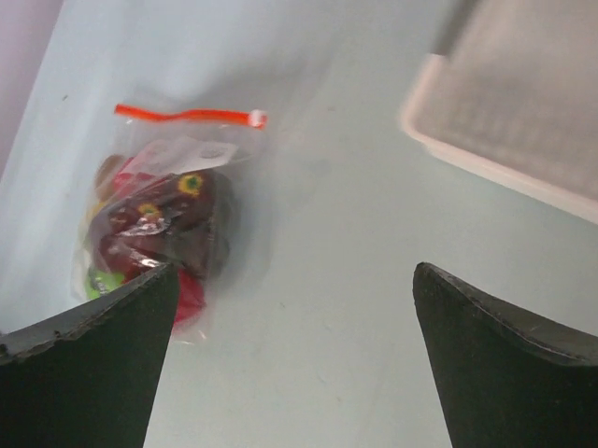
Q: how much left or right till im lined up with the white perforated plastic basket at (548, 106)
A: 21.3 centimetres right
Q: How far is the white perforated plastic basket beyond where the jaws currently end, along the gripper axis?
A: approx. 21.1 centimetres
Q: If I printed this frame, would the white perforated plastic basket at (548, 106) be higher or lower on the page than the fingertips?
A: higher
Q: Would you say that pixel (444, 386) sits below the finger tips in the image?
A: yes
